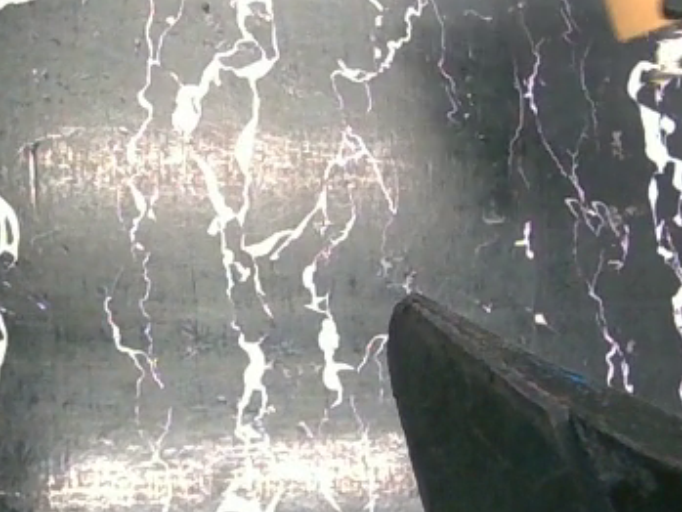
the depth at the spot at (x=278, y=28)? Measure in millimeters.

359 millimeters.

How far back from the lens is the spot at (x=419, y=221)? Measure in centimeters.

37.8 centimeters.

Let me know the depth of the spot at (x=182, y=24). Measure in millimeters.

343 millimeters.

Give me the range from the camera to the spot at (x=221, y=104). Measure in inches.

13.7 inches.

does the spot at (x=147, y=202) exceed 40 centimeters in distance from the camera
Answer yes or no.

No.

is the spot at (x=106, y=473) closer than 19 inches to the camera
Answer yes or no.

Yes.

